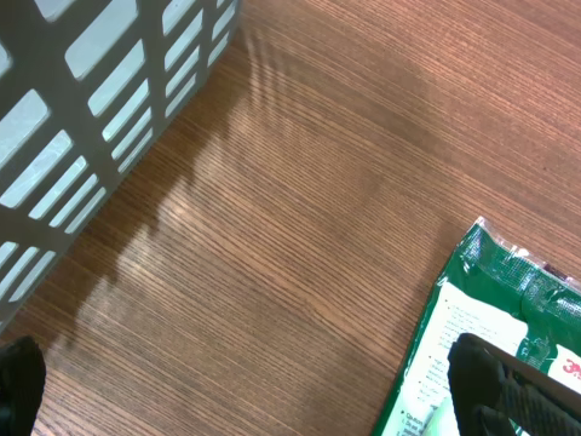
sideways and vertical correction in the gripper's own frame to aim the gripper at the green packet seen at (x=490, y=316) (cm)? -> You'd move 14.1 cm right and 7.9 cm down.
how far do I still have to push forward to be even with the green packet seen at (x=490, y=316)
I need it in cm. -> Looks like 10.9 cm.
